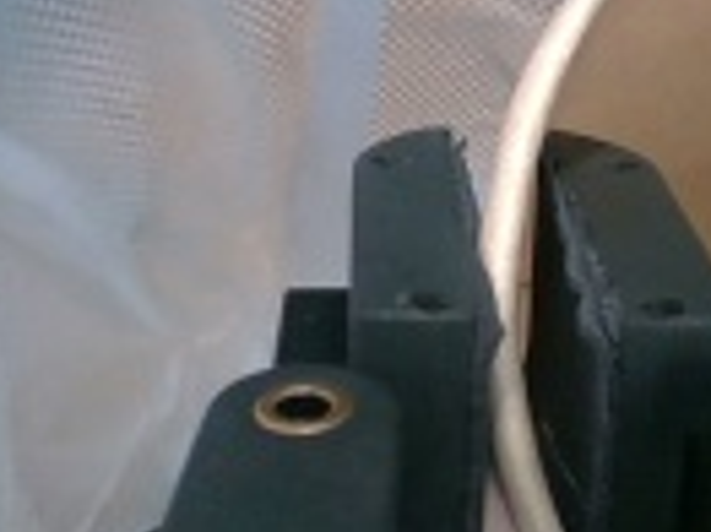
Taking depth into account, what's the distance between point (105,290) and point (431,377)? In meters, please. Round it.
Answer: 0.20 m.
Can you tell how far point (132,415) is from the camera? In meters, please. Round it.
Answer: 0.30 m.
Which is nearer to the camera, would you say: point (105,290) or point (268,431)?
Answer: Point (268,431).
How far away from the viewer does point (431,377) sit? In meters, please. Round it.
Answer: 0.08 m.
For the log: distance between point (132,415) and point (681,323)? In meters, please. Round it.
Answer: 0.23 m.
